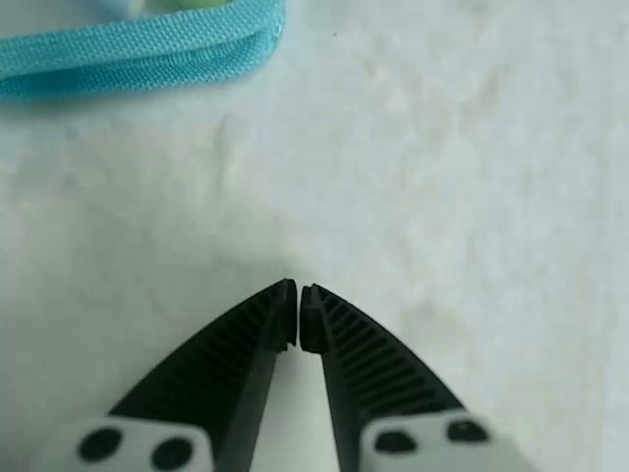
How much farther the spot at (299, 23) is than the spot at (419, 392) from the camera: 3 inches.
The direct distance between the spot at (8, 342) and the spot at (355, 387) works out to 5 inches.
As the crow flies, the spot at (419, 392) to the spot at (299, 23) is 5 inches.
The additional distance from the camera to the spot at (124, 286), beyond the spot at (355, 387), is 2 inches.
